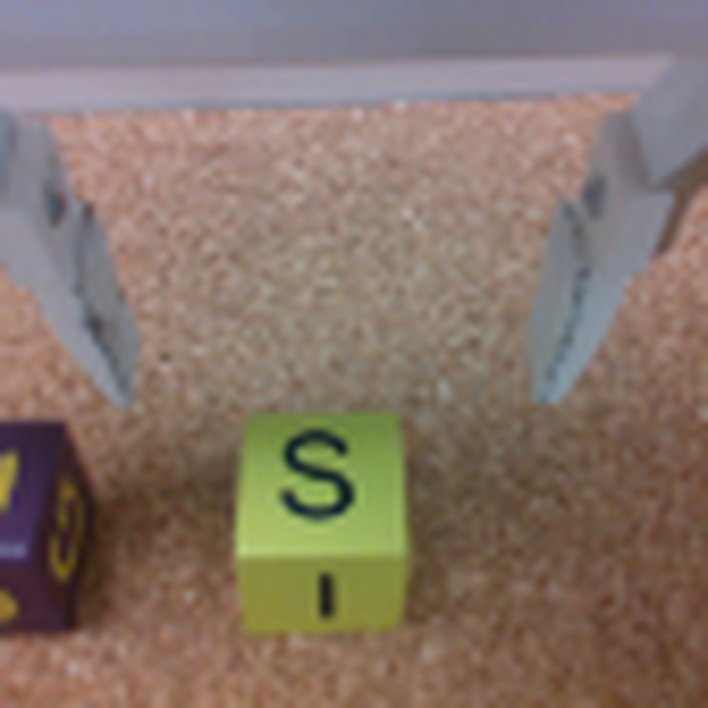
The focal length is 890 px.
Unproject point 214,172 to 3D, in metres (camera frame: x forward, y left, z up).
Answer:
(0.300, 0.050, 0.062)

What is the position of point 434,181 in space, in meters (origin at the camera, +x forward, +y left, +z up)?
(0.298, -0.024, 0.059)

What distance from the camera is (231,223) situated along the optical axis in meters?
0.283

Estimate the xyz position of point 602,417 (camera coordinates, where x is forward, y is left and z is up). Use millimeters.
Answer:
(234, -63, -16)

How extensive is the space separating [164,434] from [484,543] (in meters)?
0.086

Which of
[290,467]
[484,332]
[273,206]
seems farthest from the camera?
[273,206]

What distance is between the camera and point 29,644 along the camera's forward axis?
0.193m

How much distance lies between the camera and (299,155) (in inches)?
12.05

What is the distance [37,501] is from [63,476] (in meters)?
0.012

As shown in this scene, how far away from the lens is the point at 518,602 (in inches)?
7.88

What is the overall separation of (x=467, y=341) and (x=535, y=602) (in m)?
0.079

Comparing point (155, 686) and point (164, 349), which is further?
point (164, 349)

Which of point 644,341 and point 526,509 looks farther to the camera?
point 644,341

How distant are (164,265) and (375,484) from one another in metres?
0.125

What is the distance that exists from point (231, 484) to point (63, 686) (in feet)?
0.189

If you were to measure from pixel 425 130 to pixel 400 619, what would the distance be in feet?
0.608

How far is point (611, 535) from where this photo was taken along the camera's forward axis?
0.211 m

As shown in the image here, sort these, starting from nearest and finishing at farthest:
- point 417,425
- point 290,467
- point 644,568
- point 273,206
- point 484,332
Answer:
point 290,467 < point 644,568 < point 417,425 < point 484,332 < point 273,206

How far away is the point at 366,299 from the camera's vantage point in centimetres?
26.2

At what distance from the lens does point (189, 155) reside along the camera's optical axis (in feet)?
1.002

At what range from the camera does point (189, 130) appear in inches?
12.38

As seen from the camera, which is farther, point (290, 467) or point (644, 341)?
point (644, 341)

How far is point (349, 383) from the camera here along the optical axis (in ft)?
0.789
